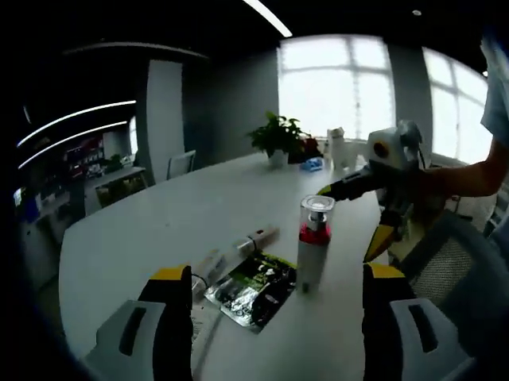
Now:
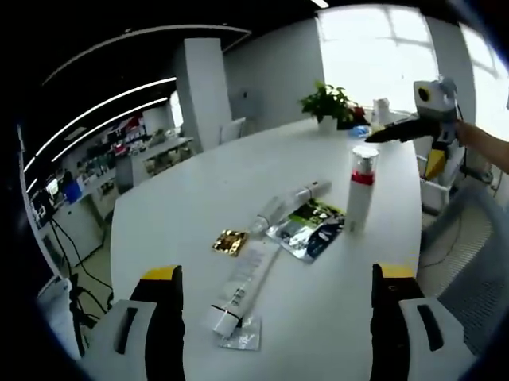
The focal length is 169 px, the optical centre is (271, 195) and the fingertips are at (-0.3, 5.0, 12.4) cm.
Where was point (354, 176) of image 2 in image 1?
[303, 235]
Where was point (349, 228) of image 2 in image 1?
[302, 288]
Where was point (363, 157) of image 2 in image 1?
[315, 211]
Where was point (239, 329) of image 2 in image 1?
out of view
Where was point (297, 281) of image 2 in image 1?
[244, 353]
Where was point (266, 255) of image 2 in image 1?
[205, 324]
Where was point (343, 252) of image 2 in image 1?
[296, 315]
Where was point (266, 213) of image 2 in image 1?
[203, 272]
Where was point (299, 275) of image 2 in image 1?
[245, 346]
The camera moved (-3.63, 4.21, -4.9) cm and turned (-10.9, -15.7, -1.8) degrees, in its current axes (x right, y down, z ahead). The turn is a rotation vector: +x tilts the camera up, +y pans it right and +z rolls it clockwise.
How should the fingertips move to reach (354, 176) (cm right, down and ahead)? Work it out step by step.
In image 1: (303, 235)
Lens distortion: too large to triangulate
Estimated depth ≈ 23.4 cm
Right of the camera ≈ 12.6 cm
Down from the camera ≈ -2.8 cm
Offset = (right, down, depth) - fingertips = (12.6, -2.8, 23.4) - (-0.3, 5.0, 12.4) = (12.9, -7.8, 11.0) cm
Would the fingertips close on that exact spot? no
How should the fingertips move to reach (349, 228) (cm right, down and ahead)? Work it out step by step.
In image 1: (302, 288)
Lens distortion: too large to triangulate
Estimated depth ≈ 27.8 cm
Right of the camera ≈ 14.1 cm
Down from the camera ≈ 6.0 cm
Offset = (right, down, depth) - fingertips = (14.1, 6.0, 27.8) - (-0.3, 5.0, 12.4) = (14.4, 1.0, 15.4) cm
Would the fingertips close on that exact spot? no
